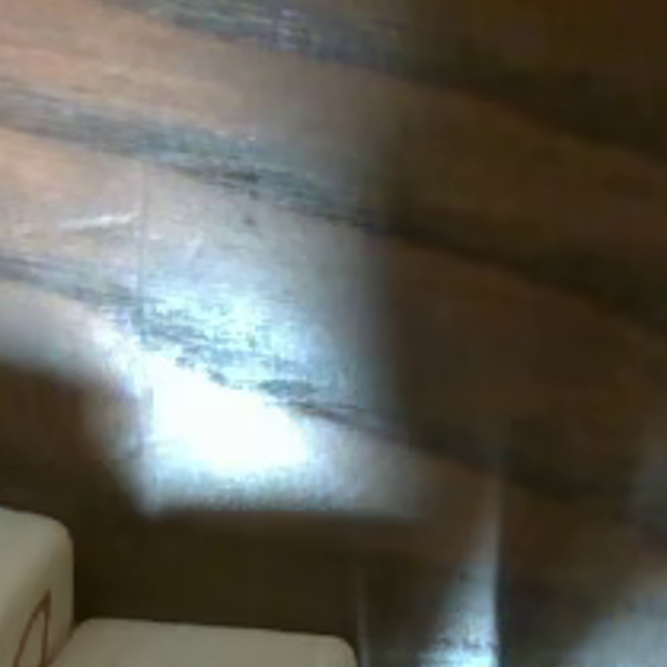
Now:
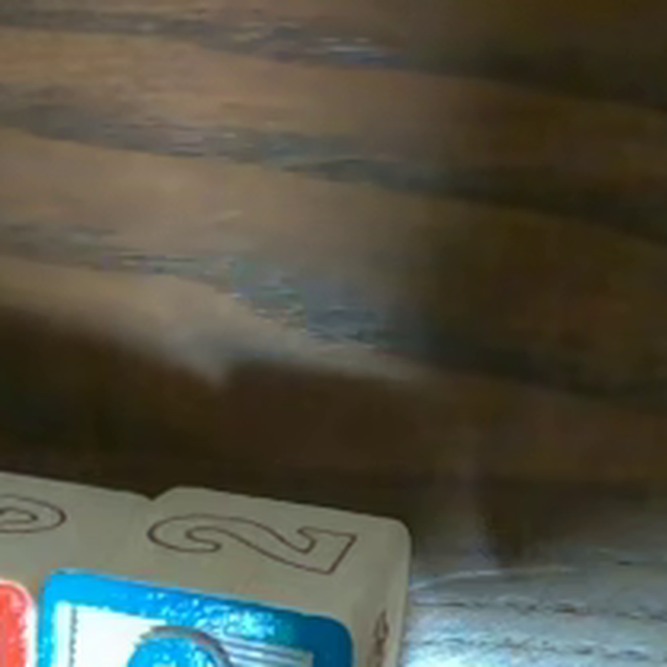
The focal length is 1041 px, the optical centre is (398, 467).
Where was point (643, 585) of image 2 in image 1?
out of view
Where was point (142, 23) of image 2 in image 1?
out of view
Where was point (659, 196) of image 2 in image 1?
[660, 272]
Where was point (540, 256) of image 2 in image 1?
[502, 324]
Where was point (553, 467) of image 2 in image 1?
[488, 559]
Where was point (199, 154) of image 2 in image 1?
[68, 137]
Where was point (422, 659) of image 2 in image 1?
out of view
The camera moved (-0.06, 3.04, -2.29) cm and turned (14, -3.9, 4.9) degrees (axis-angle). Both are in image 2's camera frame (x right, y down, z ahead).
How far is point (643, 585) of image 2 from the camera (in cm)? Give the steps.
Match in image 1: out of view, so can't triangulate
Depth ~ 11.5 cm
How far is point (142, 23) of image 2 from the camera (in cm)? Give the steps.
Match in image 1: out of view, so can't triangulate
Depth ~ 11.0 cm
